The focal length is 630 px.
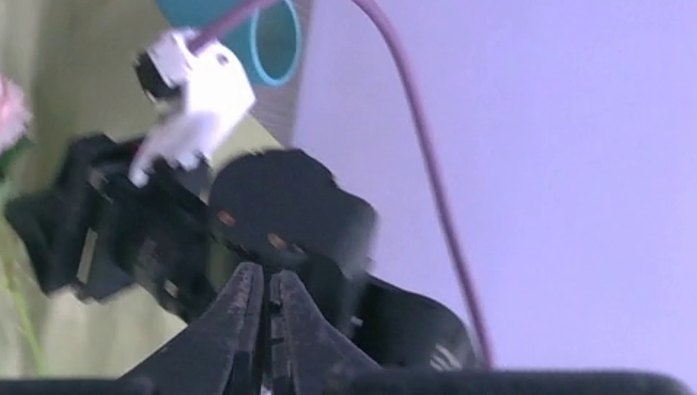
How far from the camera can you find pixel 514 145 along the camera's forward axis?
33.11 inches

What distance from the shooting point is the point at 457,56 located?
873 millimetres

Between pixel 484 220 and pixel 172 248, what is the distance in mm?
599

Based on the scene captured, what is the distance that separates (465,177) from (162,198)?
600 millimetres

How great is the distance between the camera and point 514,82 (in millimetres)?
845

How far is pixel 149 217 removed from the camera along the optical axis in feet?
1.039

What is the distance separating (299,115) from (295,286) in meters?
0.844

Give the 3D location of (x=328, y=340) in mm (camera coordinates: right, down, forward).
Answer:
(-3, 21, 93)

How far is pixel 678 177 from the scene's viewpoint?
2.529 feet

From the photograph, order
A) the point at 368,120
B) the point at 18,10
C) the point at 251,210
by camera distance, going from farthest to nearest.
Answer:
the point at 368,120 → the point at 18,10 → the point at 251,210

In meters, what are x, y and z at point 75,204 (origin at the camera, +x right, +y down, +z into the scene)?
(-0.139, 0.004, 0.305)

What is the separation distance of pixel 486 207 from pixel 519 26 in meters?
0.238

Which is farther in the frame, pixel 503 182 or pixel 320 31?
pixel 320 31

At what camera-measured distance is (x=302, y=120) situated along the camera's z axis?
949mm

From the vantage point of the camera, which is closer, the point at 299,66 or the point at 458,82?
the point at 458,82

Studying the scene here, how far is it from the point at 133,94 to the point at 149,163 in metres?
0.176

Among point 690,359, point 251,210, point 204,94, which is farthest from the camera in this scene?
point 690,359

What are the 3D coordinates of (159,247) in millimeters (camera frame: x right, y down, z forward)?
(-97, 25, 314)

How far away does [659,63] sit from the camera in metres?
0.785

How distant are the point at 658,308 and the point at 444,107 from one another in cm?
35.4

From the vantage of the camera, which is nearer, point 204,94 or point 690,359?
point 204,94

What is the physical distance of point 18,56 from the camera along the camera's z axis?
1.635 feet

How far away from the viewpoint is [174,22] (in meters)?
0.456
